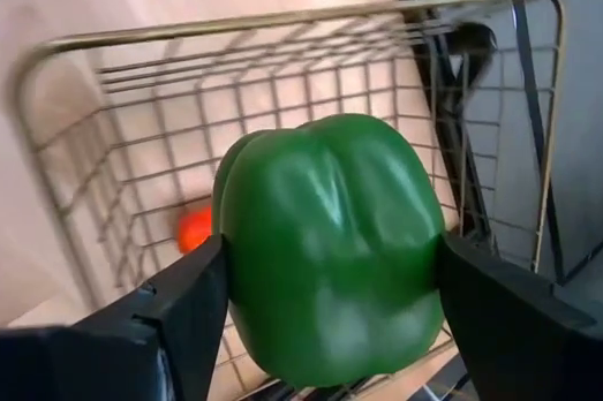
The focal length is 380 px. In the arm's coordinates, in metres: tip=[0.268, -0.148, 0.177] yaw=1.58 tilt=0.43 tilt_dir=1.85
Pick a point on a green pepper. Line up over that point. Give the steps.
Green pepper: at (328, 246)
Going straight down, the gripper lands at: (329, 256)
Error right in the image ≈ -0.008 m
Error up in the image ≈ 0.009 m
Image right, in the arm's axes = (cos(yaw), sin(yaw)) = (cos(1.58), sin(1.58)) = (-0.009, 1.000)
Image up, in the arm's axes = (-sin(yaw), cos(yaw)) = (-1.000, -0.009)
Move = error right × image right + error up × image up = -0.008 × (-0.009, 1.000) + 0.009 × (-1.000, -0.009) = (-0.009, -0.008) m
Target = tip + move = (0.268, -0.148) + (-0.009, -0.008) = (0.259, -0.156) m
Distance to move = √((-0.009)² + (-0.008)²) = 0.012 m
Already lined up (within 0.02 m)? 0.012 < 0.02, so yes
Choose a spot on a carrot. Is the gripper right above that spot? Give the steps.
Carrot: at (194, 227)
Going straight down, the gripper lands at: (329, 256)
Error right in the image ≈ -0.015 m
Error up in the image ≈ -0.040 m (as if seen from straight overhead; perspective puts the point's pixel above the landing spot)
Image right, in the arm's axes = (cos(yaw), sin(yaw)) = (cos(1.58), sin(1.58)) = (-0.009, 1.000)
Image up, in the arm's axes = (-sin(yaw), cos(yaw)) = (-1.000, -0.009)
Move = error right × image right + error up × image up = -0.015 × (-0.009, 1.000) + (-0.040) × (-1.000, -0.009) = (0.040, -0.015) m
Target = tip + move = (0.268, -0.148) + (0.040, -0.015) = (0.308, -0.163) m
Distance to move = √(0.040² + (-0.015)²) = 0.043 m
Lined up (within 0.02 m)? 0.043 ≥ 0.02, so no
